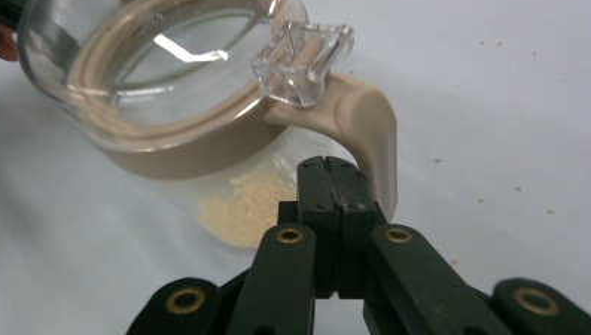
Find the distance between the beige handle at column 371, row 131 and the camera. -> roughly 2.7 in
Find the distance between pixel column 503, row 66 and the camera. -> roughly 7.1 in
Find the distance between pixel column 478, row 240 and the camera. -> roughly 5.4 in
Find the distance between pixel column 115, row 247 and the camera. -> roughly 7.0 in
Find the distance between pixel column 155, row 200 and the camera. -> roughly 7.4 in
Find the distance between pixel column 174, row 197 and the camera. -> roughly 7.3 in
